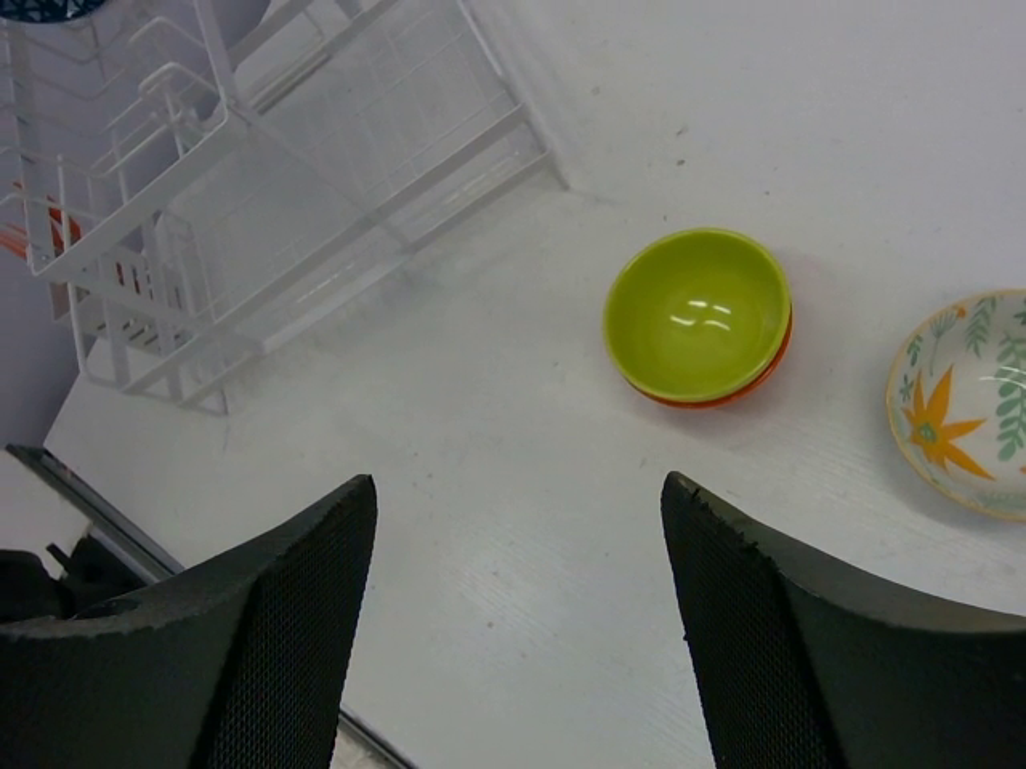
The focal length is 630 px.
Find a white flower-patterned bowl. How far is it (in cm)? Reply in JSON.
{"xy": [956, 383], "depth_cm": 36.7}
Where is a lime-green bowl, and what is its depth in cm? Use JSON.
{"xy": [699, 305], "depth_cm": 41.5}
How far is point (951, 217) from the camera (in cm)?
39.7
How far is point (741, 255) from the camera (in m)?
0.386
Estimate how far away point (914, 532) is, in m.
0.366
